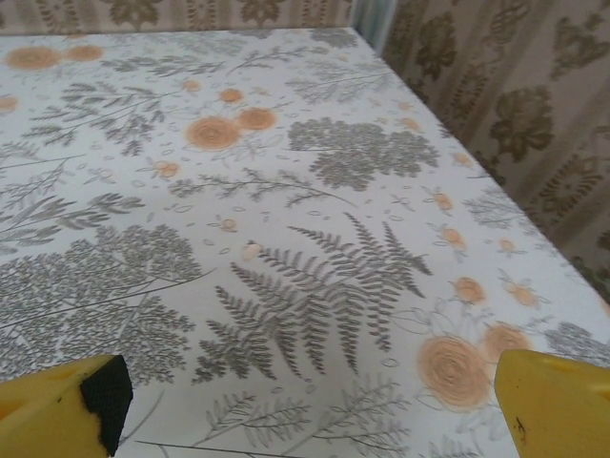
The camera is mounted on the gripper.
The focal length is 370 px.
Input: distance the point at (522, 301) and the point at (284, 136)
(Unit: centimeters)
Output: Around 21.2 cm, point to point.
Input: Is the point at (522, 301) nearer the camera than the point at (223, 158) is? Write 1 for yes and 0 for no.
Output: 1
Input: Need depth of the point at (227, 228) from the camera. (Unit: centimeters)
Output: Its depth is about 24.1 cm.
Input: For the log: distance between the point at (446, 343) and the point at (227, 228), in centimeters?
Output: My estimate is 15.0 cm.
